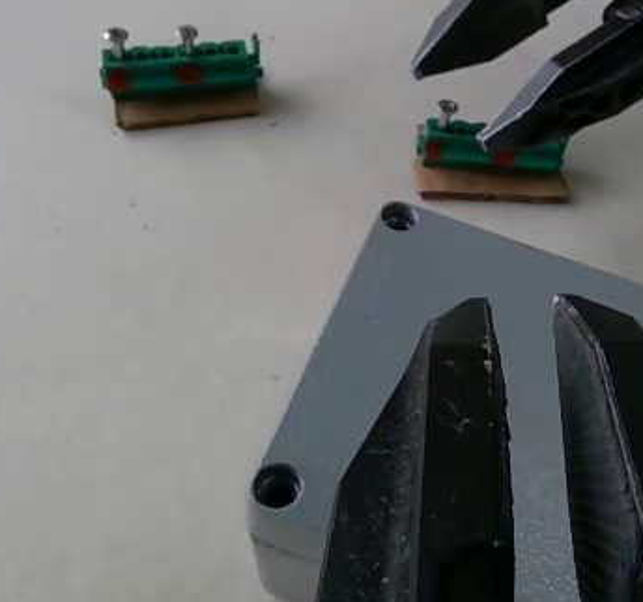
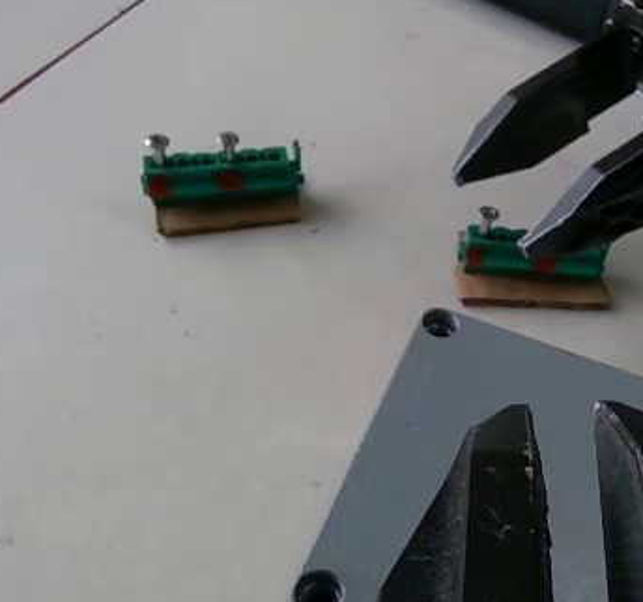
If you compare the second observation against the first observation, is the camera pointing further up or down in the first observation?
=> Down
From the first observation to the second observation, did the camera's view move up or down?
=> Up
